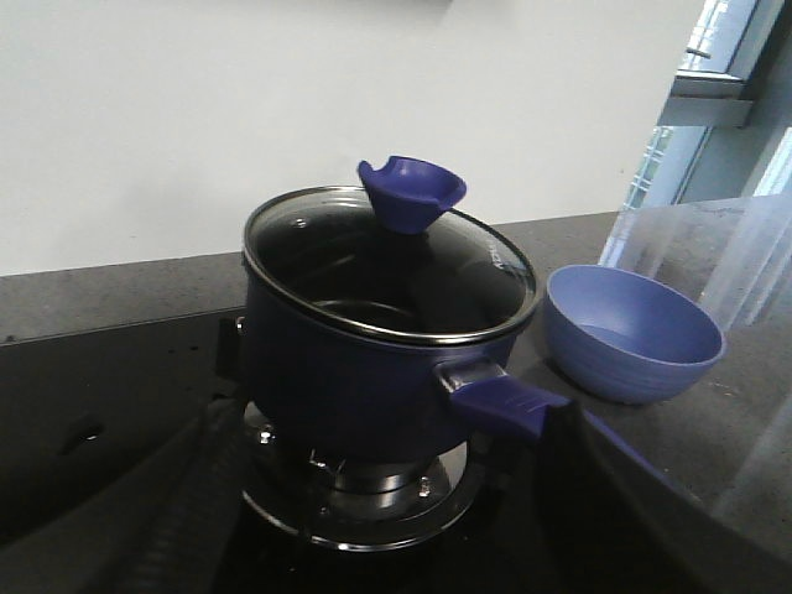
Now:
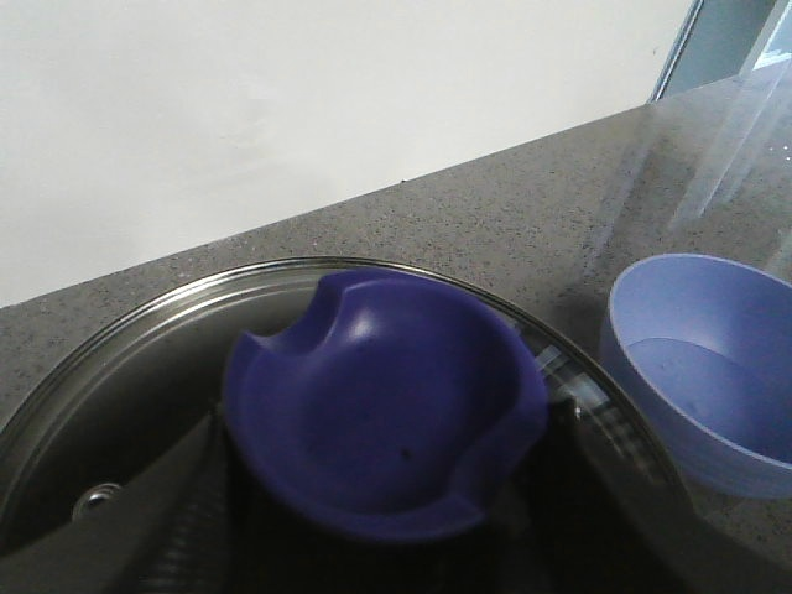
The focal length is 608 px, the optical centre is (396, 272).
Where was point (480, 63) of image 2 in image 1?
[487, 156]
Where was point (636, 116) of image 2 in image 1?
[608, 217]
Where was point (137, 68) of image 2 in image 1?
[282, 124]
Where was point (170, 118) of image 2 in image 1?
[292, 156]
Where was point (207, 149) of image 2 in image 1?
[308, 179]
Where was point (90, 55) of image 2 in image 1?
[261, 112]
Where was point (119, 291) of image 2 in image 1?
[241, 260]
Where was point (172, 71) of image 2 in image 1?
[300, 128]
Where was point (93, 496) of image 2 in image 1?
on the gripper
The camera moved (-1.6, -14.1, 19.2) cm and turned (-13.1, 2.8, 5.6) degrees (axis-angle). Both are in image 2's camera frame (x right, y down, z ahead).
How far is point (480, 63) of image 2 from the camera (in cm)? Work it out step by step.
Same point in image 1: (487, 156)
Lens distortion: small
With the camera's turn undone = (487, 156) rotated by (13.1, -2.8, -5.6) degrees = (443, -4)
Shift in y = -4 - 63 = -67 px
Pixels from centre = -4 - 272 = -276 px
Depth = (focal length * move down - pixels from centre * move ahead) / shift = (608 * (-14.1) - (-276) * 19.2) / (-67) = (-8572.8 - (-5299.2)) / (-67) = -3273.6 / (-67) = 48.9 cm
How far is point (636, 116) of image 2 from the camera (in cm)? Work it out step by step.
Same point in image 1: (608, 217)
Lens distortion: small
With the camera's turn undone = (608, 217) rotated by (13.1, -2.8, -5.6) degrees = (572, 53)
Shift in x = 572 - 636 = -64 px
Pixels from centre = 572 - 396 = 176 px
Depth = (focal length * move right - pixels from centre * move ahead) / shift = (608 * (-1.6) - 176 * 19.2) / (-64) = (-972.8 - 3379.2) / (-64) = -4352 / (-64) = 68.0 cm
